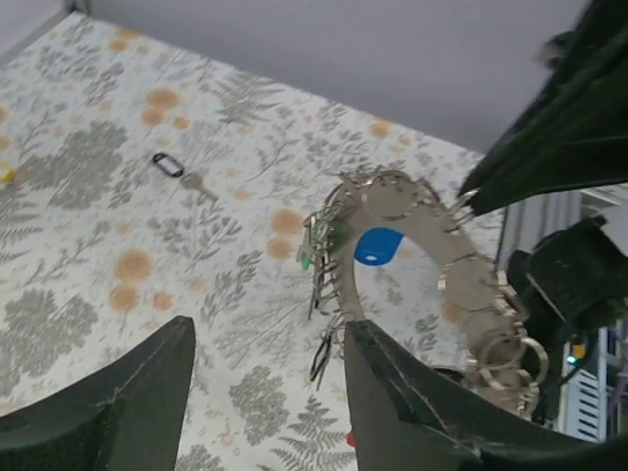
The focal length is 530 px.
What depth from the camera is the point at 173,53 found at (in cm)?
79.1

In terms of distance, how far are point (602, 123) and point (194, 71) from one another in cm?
67.2

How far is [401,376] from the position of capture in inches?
3.88

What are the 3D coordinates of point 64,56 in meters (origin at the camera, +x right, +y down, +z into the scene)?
(-0.360, -0.259, 0.746)

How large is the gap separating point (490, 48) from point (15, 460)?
76.3 centimetres

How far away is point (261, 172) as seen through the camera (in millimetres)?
663

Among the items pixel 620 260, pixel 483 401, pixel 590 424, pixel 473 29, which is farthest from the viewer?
pixel 473 29

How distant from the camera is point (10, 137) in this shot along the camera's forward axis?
63.0cm

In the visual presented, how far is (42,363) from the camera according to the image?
462 millimetres

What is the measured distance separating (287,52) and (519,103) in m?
0.340

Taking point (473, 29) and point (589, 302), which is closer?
point (589, 302)

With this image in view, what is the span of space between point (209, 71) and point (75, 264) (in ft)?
1.239

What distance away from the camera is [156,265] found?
550 millimetres

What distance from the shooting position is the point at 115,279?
53.1 centimetres

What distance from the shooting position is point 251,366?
498 mm

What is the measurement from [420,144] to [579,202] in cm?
22.6

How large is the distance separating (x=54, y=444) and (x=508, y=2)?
2.408ft

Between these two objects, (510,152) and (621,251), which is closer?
(510,152)

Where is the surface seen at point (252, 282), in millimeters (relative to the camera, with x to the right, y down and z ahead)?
(-66, 50, 559)

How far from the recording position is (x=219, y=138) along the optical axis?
69.1 cm

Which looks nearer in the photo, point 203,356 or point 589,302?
point 589,302

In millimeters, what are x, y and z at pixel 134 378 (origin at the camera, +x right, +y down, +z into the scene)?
(-33, 26, 93)

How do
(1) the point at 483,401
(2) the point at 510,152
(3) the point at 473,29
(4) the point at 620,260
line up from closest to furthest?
(1) the point at 483,401 → (2) the point at 510,152 → (4) the point at 620,260 → (3) the point at 473,29
